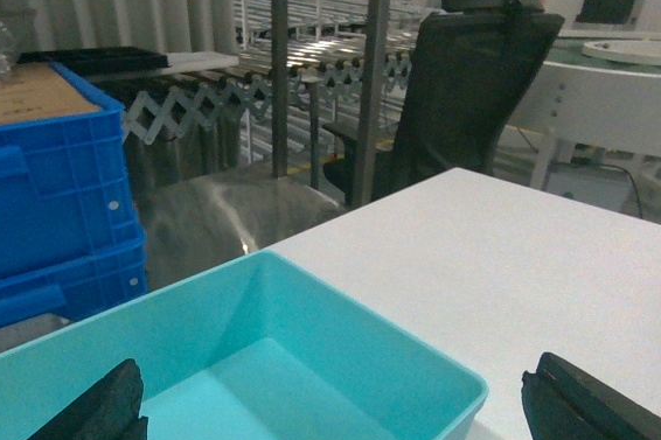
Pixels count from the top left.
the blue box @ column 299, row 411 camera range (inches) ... 15.8
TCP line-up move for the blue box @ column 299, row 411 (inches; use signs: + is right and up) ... -0.3, -9.7
